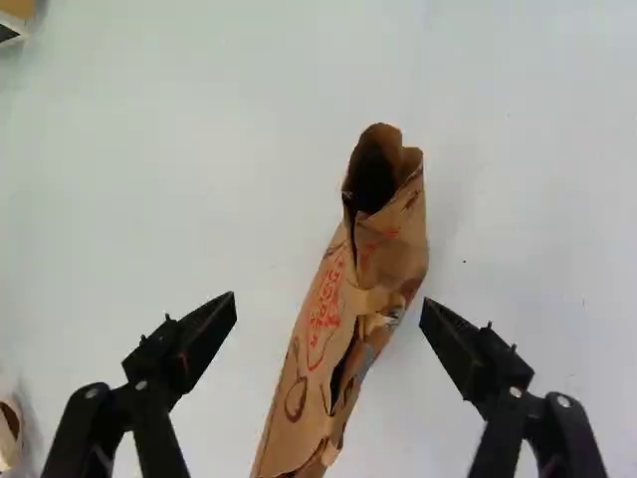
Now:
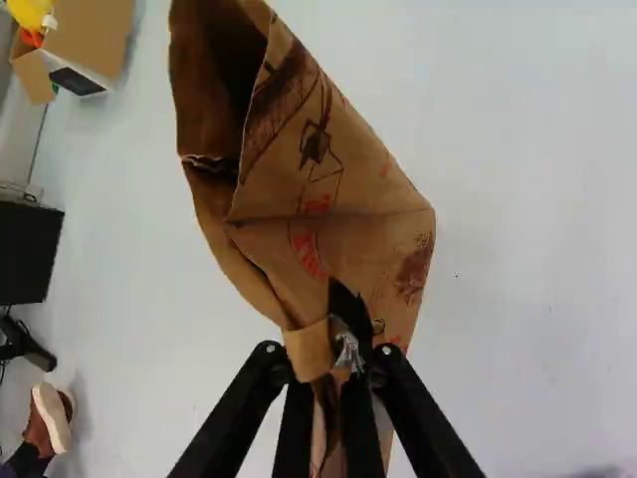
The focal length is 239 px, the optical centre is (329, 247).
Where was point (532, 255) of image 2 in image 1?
[557, 230]
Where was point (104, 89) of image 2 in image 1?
[17, 34]
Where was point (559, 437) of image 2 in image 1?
hidden
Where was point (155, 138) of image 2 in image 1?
[74, 90]
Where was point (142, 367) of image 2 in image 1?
[84, 375]
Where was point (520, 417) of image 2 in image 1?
hidden
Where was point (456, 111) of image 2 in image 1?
[461, 36]
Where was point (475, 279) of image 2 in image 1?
[482, 262]
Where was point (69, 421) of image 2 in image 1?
[16, 434]
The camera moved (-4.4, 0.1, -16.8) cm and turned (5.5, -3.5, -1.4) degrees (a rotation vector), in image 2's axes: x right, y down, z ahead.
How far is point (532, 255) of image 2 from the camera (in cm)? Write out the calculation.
In image 1: (557, 230)
Lens distortion: small
With the camera's turn undone = (557, 230) rotated by (-5.5, 3.5, 1.4) degrees = (586, 259)
Shift in x = 586 - 532 = 54 px
Pixels from centre = 586 - 329 = 257 px
Depth = (focal length · move right - pixels from centre · move ahead) / shift = (239 · (-4.4) - 257 · (-16.8)) / 54 = (-1051.6 - (-4317.6)) / 54 = 3266 / 54 = 60.5 cm
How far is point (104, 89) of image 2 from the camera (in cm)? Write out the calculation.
In image 1: (17, 34)
Lens distortion: too large to triangulate
Depth ≈ 117.6 cm
